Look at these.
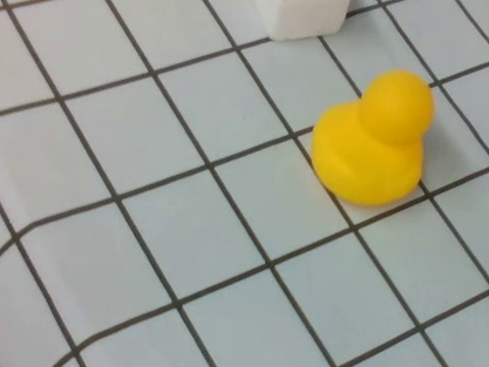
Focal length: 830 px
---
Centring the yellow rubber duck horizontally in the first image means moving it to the left.
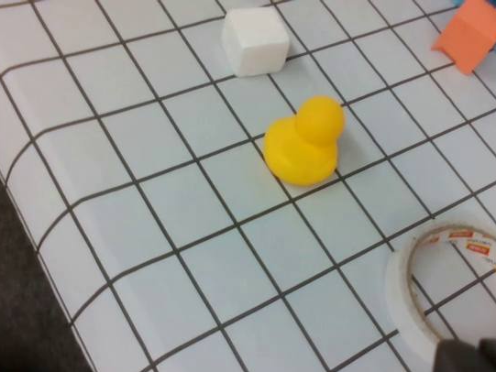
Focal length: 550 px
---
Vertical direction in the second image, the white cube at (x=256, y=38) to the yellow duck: down.
